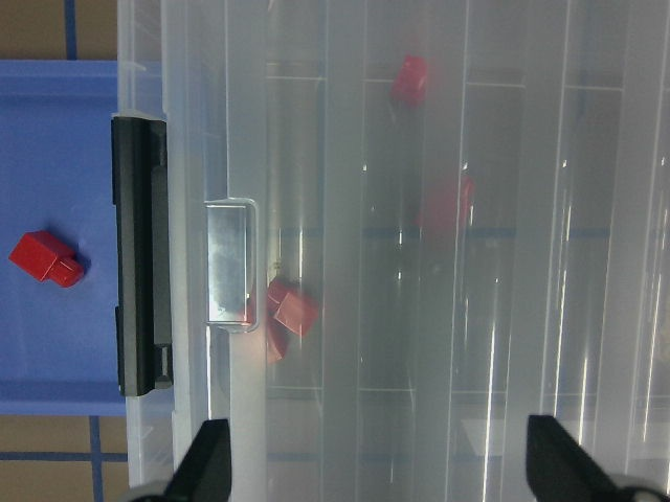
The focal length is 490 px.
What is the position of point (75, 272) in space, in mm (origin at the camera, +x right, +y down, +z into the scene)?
(-247, 18, 458)

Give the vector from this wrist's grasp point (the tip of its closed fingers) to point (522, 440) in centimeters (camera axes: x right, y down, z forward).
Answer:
(9.5, 5.2, 12.1)

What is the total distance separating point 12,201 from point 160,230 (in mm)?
258

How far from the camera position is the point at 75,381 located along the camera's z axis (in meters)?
0.488

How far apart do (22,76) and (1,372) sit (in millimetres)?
289

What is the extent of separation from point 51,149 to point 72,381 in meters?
0.230

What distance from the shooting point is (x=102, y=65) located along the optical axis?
1.391 feet

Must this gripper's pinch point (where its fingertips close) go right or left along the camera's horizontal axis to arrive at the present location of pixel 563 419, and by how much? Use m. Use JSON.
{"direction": "right", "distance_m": 0.117}

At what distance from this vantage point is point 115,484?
0.504 metres

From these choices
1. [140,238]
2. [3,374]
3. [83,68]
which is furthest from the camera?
[3,374]

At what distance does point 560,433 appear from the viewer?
0.131 metres

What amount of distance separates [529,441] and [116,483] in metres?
0.496

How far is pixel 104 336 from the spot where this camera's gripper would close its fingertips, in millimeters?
405

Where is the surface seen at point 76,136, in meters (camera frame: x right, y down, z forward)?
(-0.246, -0.110, 0.457)

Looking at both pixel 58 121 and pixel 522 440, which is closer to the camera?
pixel 522 440

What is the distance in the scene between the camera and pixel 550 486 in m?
0.129

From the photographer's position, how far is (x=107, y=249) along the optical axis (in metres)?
0.471

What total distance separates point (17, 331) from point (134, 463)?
0.829 feet

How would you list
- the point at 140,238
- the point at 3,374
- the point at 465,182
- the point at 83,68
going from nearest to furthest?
the point at 465,182 → the point at 140,238 → the point at 83,68 → the point at 3,374

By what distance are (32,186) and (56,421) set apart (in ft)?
0.784

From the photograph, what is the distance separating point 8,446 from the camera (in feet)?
1.638

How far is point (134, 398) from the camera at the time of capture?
0.313 meters

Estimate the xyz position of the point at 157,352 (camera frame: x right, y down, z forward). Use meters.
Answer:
(-0.117, 0.065, 0.315)

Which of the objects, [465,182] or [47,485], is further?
[47,485]

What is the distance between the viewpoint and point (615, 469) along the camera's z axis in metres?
0.278

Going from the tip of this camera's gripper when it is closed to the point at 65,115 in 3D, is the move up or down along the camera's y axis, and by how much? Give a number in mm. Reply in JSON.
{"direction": "up", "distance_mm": 186}

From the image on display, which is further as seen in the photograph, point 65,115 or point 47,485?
point 47,485
